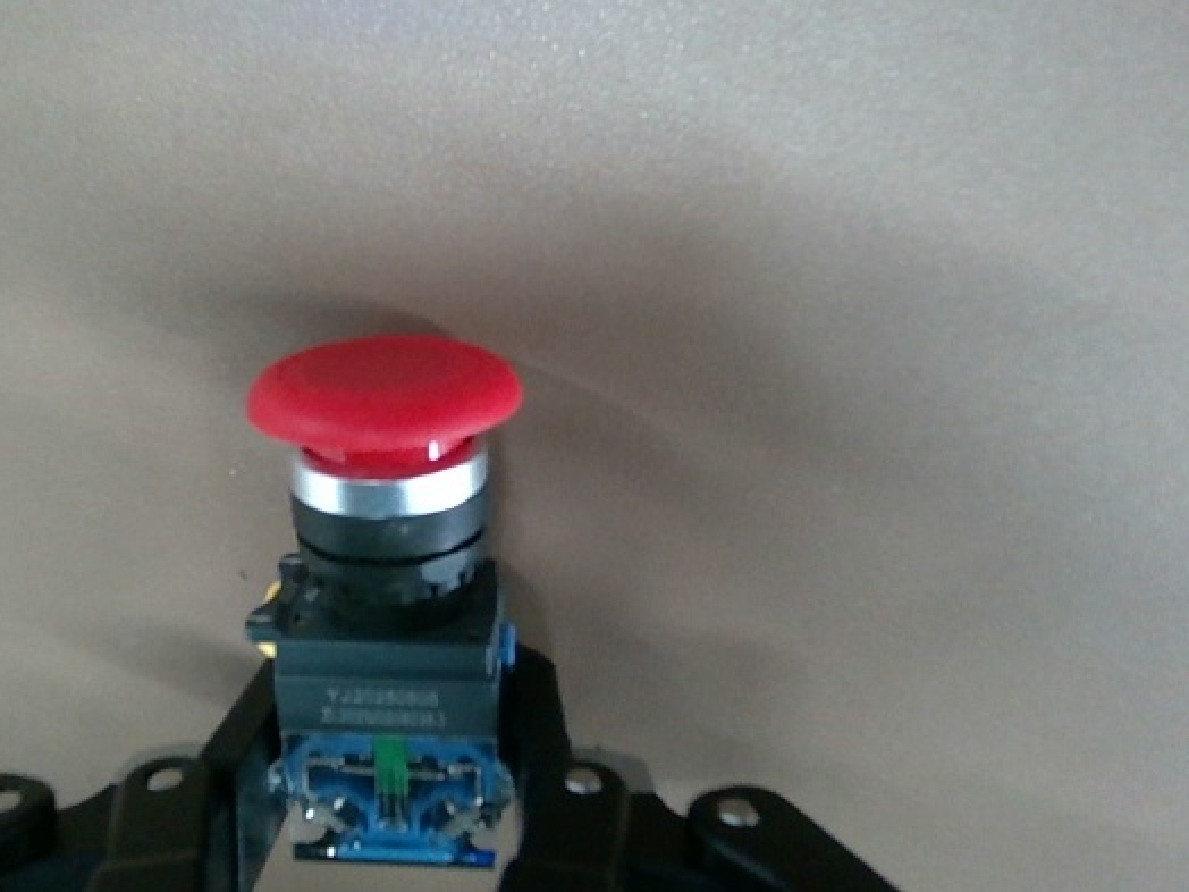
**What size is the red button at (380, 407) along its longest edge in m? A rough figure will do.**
0.04 meters.

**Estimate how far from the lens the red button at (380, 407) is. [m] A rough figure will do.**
0.12 meters.

